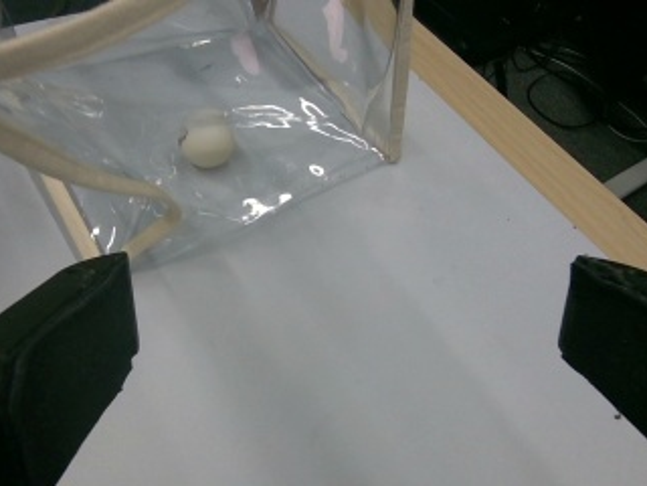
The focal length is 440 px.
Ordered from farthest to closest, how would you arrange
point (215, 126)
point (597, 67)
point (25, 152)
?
point (597, 67) → point (215, 126) → point (25, 152)

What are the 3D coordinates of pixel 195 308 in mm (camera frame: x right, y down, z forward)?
(-80, 41, 271)

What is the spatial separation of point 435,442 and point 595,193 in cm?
30.0

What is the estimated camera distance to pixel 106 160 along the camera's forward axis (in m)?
0.32

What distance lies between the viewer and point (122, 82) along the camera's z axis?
14.21 inches

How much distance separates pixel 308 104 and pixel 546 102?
1.42 metres

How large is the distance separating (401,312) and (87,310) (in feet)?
0.81

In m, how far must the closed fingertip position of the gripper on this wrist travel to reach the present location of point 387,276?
0.20

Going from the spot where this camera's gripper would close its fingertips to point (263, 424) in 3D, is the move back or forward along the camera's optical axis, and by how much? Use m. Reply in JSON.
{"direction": "forward", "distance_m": 0.131}

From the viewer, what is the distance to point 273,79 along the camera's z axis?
39.6 centimetres

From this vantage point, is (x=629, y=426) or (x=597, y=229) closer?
(x=629, y=426)

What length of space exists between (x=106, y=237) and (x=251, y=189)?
10.6cm

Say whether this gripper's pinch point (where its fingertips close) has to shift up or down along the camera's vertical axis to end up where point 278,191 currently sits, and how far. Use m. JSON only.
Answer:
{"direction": "up", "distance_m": 0.045}

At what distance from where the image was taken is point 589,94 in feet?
5.14

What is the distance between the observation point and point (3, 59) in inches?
4.62

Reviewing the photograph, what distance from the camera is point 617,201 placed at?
41.9 cm

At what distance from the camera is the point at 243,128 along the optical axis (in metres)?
0.36

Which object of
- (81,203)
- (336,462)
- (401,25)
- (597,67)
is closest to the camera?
(336,462)

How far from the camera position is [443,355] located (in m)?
0.28

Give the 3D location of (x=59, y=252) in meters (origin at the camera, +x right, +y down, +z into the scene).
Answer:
(-0.168, 0.006, 0.274)

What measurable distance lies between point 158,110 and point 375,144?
18.0 cm

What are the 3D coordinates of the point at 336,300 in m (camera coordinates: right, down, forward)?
(0.009, 0.038, 0.292)

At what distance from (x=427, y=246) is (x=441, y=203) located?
4.5 cm

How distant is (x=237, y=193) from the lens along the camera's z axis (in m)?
0.32

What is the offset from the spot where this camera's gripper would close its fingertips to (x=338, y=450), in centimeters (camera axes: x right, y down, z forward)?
(0.3, 10.9, 13.2)

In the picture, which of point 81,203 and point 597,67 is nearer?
point 81,203

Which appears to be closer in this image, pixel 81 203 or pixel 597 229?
pixel 81 203
